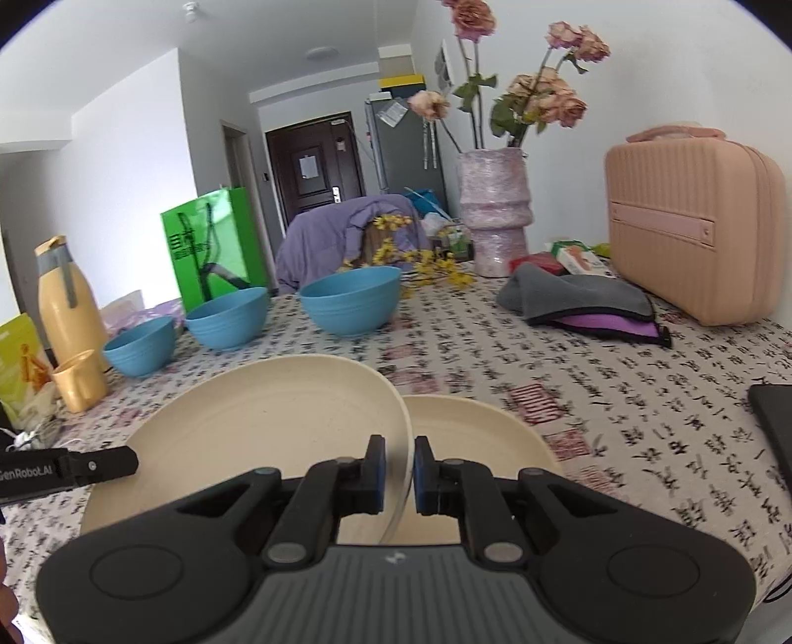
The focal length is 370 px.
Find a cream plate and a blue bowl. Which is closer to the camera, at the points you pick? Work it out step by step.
Cream plate: pixel (290, 412), depth ≈ 20.0 cm
Blue bowl: pixel (353, 302), depth ≈ 43.7 cm
Compare the depths: 20.0 < 43.7
Closer to the camera: cream plate
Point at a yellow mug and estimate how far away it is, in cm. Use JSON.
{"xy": [80, 381], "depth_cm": 41.1}
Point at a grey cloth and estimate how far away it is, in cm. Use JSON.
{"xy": [540, 296], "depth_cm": 40.6}
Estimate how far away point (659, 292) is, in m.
0.415
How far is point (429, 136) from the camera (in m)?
2.663
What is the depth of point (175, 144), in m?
2.130
